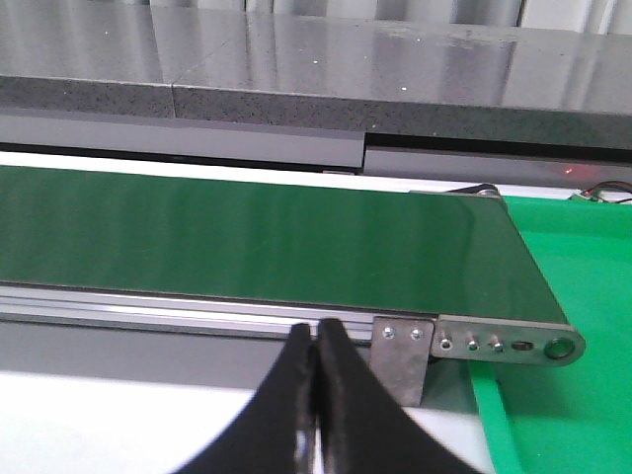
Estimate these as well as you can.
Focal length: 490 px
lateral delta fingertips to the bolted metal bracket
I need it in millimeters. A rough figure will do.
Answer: right: 46
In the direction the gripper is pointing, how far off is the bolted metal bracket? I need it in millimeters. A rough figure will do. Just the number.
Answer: 138
